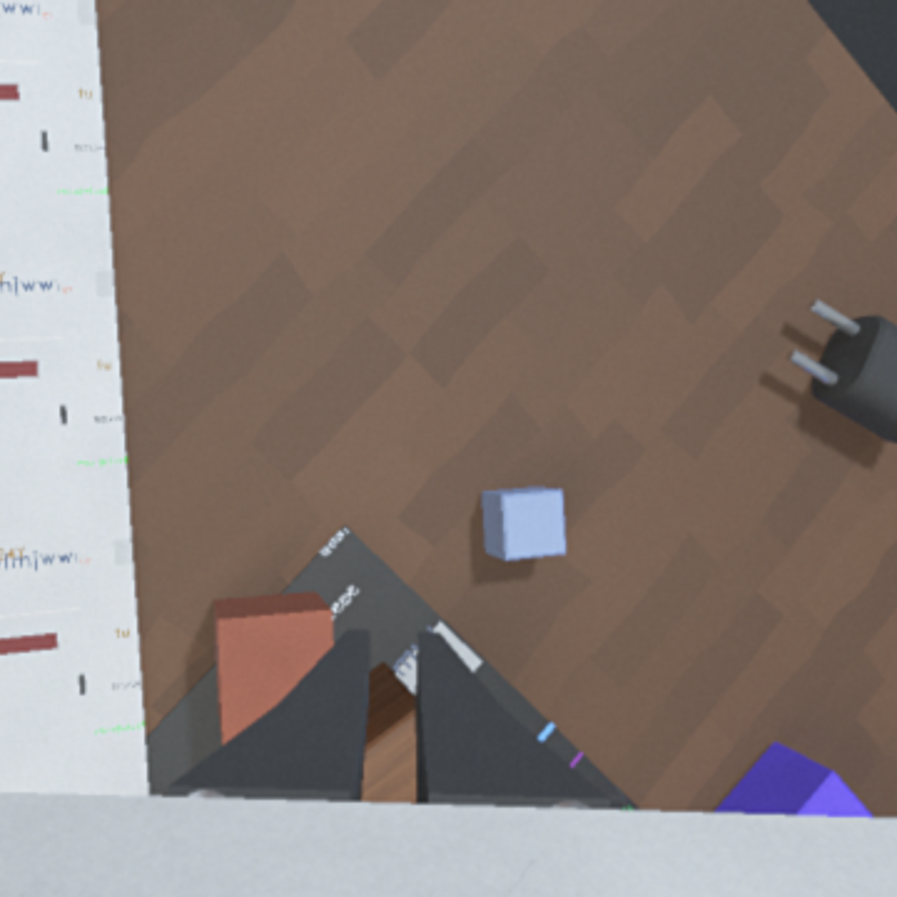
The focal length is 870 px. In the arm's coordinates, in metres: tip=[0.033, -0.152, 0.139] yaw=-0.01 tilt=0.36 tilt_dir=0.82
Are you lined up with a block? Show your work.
Block: at (265, 651)
Where the gripper would land: (298, 562)
Error right in the image ≈ -0.012 m
Error up in the image ≈ -0.019 m
Image right, in the arm's axes = (cos(yaw), sin(yaw)) = (cos(-0.01), sin(-0.01)) = (1.000, -0.010)
Image up, in the arm's axes = (-sin(yaw), cos(yaw)) = (0.010, 1.000)
Move = error right * image right + error up * image up = -0.012 * (1.000, -0.010) + (-0.019) * (0.010, 1.000) = (-0.012, -0.019) m
Goal = tip + move = (0.033, -0.152) + (-0.012, -0.019) = (0.021, -0.171) m
Length of the move = sqrt((-0.012)^2 + (-0.019)^2) = 0.022 m
Lined up (within 0.02 m)? 0.022 >= 0.02, so no
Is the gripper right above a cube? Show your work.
Cube: at (524, 522)
Where the gripper would land: (298, 562)
Error right in the image ≈ 0.065 m
Error up in the image ≈ 0.015 m
Image right, in the arm's axes = (cos(yaw), sin(yaw)) = (cos(-0.01), sin(-0.01)) = (1.000, -0.010)
Image up, in the arm's axes = (-sin(yaw), cos(yaw)) = (0.010, 1.000)
Move = error right * image right + error up * image up = 0.065 * (1.000, -0.010) + 0.015 * (0.010, 1.000) = (0.065, 0.014) m
Goal = tip + move = (0.033, -0.152) + (0.065, 0.014) = (0.098, -0.138) m
Length of the move = sqrt(0.065^2 + 0.014^2) = 0.066 m
Lined up (within 0.02 m)? 0.066 >= 0.02, so no
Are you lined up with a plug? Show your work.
Plug: at (880, 377)
Where the gripper would land: (298, 562)
Error right in the image ≈ 0.185 m
Error up in the image ≈ 0.064 m
Image right, in the arm's axes = (cos(yaw), sin(yaw)) = (cos(-0.01), sin(-0.01)) = (1.000, -0.010)
Image up, in the arm's axes = (-sin(yaw), cos(yaw)) = (0.010, 1.000)
Move = error right * image right + error up * image up = 0.185 * (1.000, -0.010) + 0.064 * (0.010, 1.000) = (0.186, 0.062) m
Goal = tip + move = (0.033, -0.152) + (0.186, 0.062) = (0.219, -0.090) m
Length of the move = sqrt(0.186^2 + 0.062^2) = 0.196 m
Lined up (within 0.02 m)? 0.196 >= 0.02, so no
